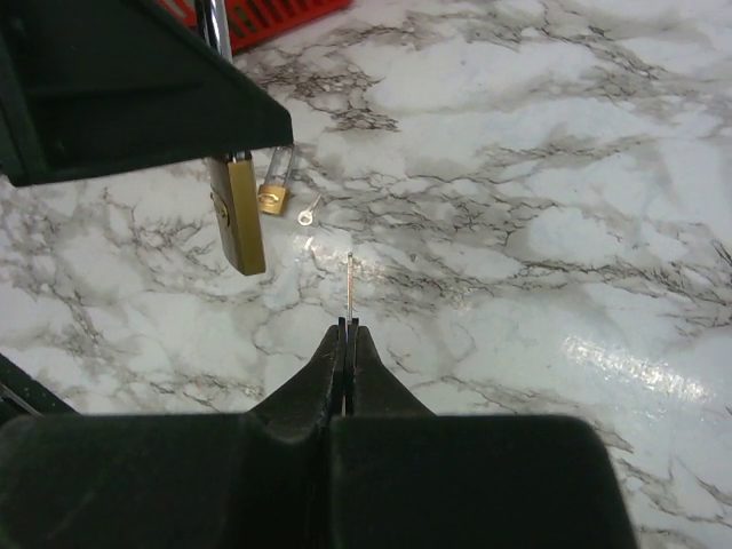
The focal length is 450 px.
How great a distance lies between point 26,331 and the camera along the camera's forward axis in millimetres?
500

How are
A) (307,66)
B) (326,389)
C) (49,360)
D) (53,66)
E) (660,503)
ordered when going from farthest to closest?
(49,360)
(307,66)
(660,503)
(53,66)
(326,389)

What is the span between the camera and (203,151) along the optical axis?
0.151 metres

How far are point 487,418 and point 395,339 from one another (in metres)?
0.335

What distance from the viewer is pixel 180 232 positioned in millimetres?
458

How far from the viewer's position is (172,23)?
0.438 ft

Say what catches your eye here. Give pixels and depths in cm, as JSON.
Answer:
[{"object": "thin silver key", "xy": [350, 287], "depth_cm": 38.3}, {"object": "tabletop", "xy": [549, 229], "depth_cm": 34.5}, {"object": "small loose silver key", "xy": [310, 211], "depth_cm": 41.4}]

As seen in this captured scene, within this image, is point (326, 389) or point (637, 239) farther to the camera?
point (637, 239)

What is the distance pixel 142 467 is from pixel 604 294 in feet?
1.140

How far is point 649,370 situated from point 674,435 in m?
0.044

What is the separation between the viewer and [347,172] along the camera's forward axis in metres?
0.410

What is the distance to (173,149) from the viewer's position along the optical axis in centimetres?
14.7

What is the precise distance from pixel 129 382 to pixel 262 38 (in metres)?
0.374

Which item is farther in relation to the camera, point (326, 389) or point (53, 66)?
point (53, 66)

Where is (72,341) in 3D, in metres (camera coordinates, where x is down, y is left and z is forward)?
(0.069, 0.317, 0.476)

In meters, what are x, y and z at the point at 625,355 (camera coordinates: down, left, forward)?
(0.055, -0.180, 0.313)

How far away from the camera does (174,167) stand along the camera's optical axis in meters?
0.477

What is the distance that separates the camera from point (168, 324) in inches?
17.33
